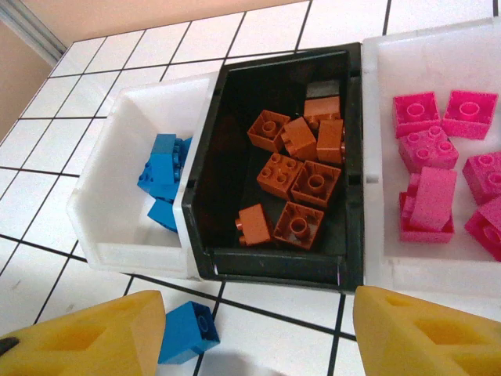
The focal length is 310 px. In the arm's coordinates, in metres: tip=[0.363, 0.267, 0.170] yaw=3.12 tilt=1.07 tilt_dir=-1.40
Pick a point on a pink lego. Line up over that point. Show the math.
Pink lego: at (468, 115)
Going straight down, the gripper lands at: (333, 353)
Error right in the picture ≈ 0.130 m
Error up in the picture ≈ 0.152 m
Picture right, in the arm's axes = (cos(yaw), sin(yaw)) = (cos(3.12), sin(3.12)) = (-1.000, 0.022)
Picture up, in the arm's axes = (-sin(yaw), cos(yaw)) = (-0.022, -1.000)
Move = error right × picture right + error up × picture up = 0.130 × (-1.000, 0.022) + 0.152 × (-0.022, -1.000) = (-0.133, -0.149) m
New position = tip + move = (0.363, 0.267) + (-0.133, -0.149) = (0.230, 0.118) m
Distance to move = √((-0.133)² + (-0.149)²) = 0.200 m
Lined up already (within 0.02 m)? 0.200 ≥ 0.02, so no
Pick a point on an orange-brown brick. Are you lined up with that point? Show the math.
Orange-brown brick: at (279, 172)
Going straight down, the gripper lands at: (333, 353)
Error right in the picture ≈ -0.021 m
Error up in the picture ≈ 0.139 m
Picture right, in the arm's axes = (cos(yaw), sin(yaw)) = (cos(3.12), sin(3.12)) = (-1.000, 0.022)
Picture up, in the arm's axes = (-sin(yaw), cos(yaw)) = (-0.022, -1.000)
Move = error right × picture right + error up × picture up = -0.021 × (-1.000, 0.022) + 0.139 × (-0.022, -1.000) = (0.018, -0.139) m
New position = tip + move = (0.363, 0.267) + (0.018, -0.139) = (0.381, 0.128) m
Distance to move = √(0.018² + (-0.139)²) = 0.140 m
Lined up (within 0.02 m)? 0.140 ≥ 0.02, so no
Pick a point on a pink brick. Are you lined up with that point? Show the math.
Pink brick: at (428, 148)
Going straight down, the gripper lands at: (333, 353)
Error right in the picture ≈ 0.097 m
Error up in the picture ≈ 0.133 m
Picture right, in the arm's axes = (cos(yaw), sin(yaw)) = (cos(3.12), sin(3.12)) = (-1.000, 0.022)
Picture up, in the arm's axes = (-sin(yaw), cos(yaw)) = (-0.022, -1.000)
Move = error right × picture right + error up × picture up = 0.097 × (-1.000, 0.022) + 0.133 × (-0.022, -1.000) = (-0.100, -0.131) m
New position = tip + move = (0.363, 0.267) + (-0.100, -0.131) = (0.263, 0.136) m
Distance to move = √((-0.100)² + (-0.131)²) = 0.165 m
Lined up (within 0.02 m)? 0.165 ≥ 0.02, so no
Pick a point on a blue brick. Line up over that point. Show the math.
Blue brick: at (190, 334)
Going straight down, the gripper lands at: (333, 353)
Error right in the picture ≈ -0.096 m
Error up in the picture ≈ 0.014 m
Picture right, in the arm's axes = (cos(yaw), sin(yaw)) = (cos(3.12), sin(3.12)) = (-1.000, 0.022)
Picture up, in the arm's axes = (-sin(yaw), cos(yaw)) = (-0.022, -1.000)
Move = error right × picture right + error up × picture up = -0.096 × (-1.000, 0.022) + 0.014 × (-0.022, -1.000) = (0.096, -0.016) m
New position = tip + move = (0.363, 0.267) + (0.096, -0.016) = (0.459, 0.251) m
Distance to move = √(0.096² + (-0.016)²) = 0.097 m
Lined up already (within 0.02 m)? 0.097 ≥ 0.02, so no
